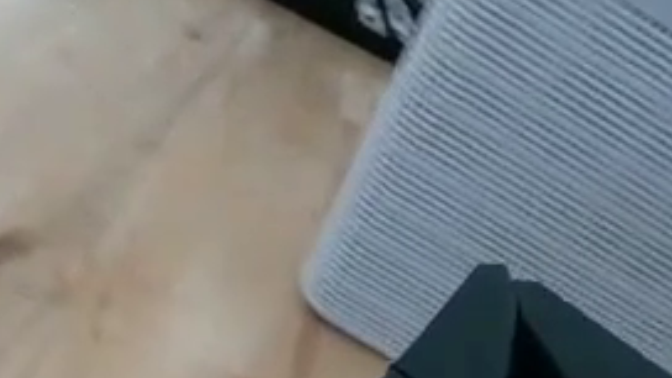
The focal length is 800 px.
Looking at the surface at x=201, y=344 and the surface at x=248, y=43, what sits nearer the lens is the surface at x=201, y=344.
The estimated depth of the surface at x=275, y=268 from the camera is 37.9 centimeters.
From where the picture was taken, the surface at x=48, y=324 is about 29.2 centimeters away.
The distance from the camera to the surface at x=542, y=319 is 8.9 centimeters.
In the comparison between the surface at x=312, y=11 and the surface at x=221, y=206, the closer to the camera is the surface at x=221, y=206.
